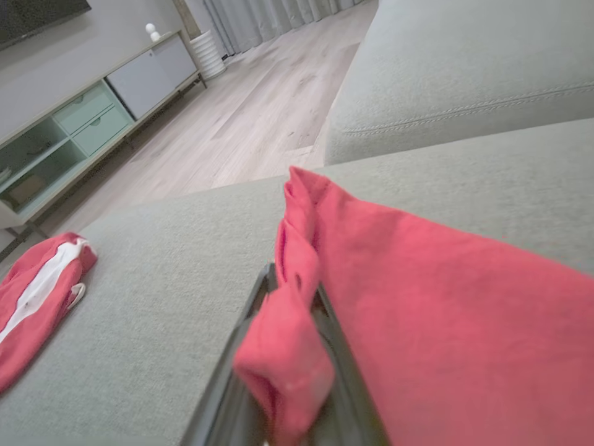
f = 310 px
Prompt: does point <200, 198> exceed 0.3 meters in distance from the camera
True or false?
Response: true

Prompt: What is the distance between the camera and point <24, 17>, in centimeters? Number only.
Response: 179.7

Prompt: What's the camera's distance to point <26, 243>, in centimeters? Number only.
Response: 168.6

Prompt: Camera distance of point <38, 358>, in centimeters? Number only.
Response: 25.6

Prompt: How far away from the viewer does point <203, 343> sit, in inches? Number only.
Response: 7.7

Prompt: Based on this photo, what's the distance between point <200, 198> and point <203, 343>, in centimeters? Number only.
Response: 24.4

